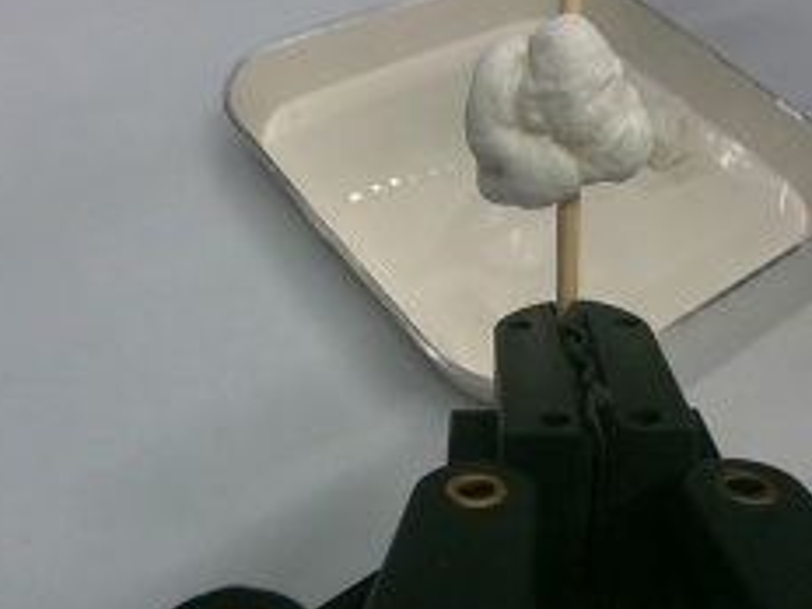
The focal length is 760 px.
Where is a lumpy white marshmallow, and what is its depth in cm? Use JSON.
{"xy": [558, 117], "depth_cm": 11.4}
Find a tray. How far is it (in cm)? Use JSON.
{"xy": [348, 96], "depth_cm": 25.0}
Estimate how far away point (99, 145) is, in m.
0.229
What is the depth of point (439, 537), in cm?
6.6
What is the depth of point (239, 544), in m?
0.162
